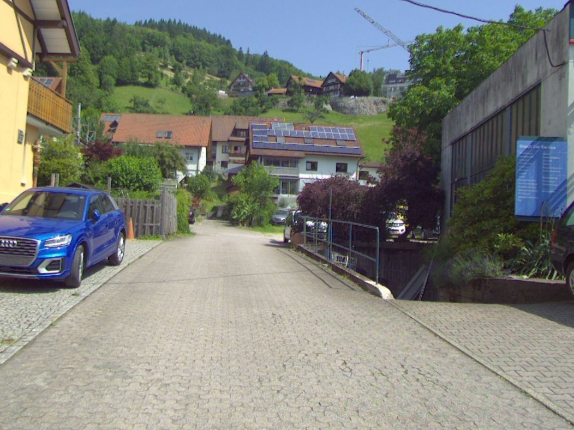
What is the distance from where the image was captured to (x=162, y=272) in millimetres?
10458

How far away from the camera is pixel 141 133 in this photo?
244 feet

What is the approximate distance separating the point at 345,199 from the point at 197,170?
185 ft

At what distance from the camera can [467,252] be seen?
1150 centimetres

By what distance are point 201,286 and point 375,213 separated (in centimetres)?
1218

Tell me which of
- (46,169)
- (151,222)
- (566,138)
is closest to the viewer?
(566,138)

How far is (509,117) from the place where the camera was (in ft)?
47.9

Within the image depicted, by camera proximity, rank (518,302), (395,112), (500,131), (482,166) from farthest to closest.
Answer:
(395,112)
(482,166)
(500,131)
(518,302)

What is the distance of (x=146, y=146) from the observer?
60.7 meters

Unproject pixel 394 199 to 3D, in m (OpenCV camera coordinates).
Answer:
(3.71, -0.52, 19.75)

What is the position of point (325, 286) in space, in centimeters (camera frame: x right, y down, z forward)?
(64, 120, 961)

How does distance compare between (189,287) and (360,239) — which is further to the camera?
(360,239)

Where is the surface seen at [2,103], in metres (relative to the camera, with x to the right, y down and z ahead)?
(-6.17, -2.34, 11.06)

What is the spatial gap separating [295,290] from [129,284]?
111 inches

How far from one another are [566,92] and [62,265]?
9.97m

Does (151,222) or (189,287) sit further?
(151,222)

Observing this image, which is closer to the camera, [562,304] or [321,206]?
[562,304]

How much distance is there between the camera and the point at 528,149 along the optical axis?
1103 centimetres

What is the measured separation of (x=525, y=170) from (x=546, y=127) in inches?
69.6

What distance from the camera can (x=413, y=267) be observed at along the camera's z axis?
2076 centimetres

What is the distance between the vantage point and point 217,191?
7801cm

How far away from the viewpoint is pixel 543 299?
9.40m

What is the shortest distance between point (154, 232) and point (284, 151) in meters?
52.5
